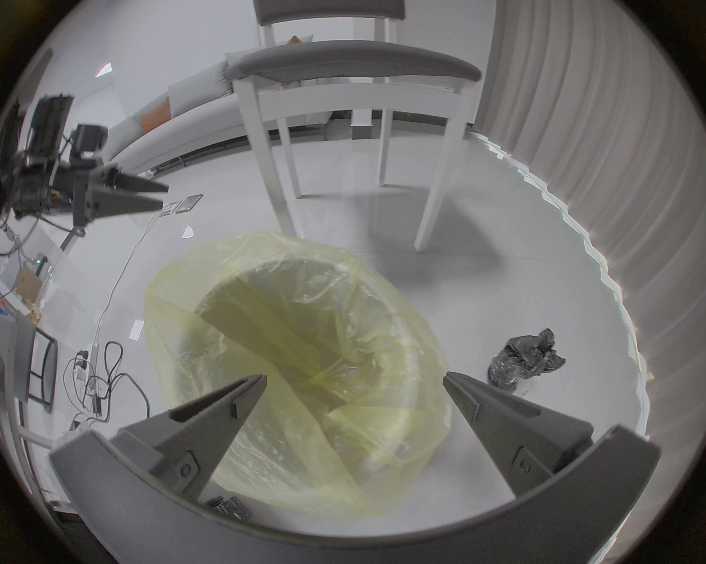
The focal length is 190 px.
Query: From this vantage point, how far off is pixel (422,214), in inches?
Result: About 24 inches from the camera.
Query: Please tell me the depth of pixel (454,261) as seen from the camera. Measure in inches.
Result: Looks like 20 inches.
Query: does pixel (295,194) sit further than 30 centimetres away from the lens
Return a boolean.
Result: True
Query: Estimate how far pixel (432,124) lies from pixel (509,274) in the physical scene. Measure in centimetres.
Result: The distance is about 191 centimetres.
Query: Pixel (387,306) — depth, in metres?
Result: Pixel (387,306) sits about 0.17 metres away.
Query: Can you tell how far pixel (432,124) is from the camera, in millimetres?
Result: Depth: 1505 millimetres.
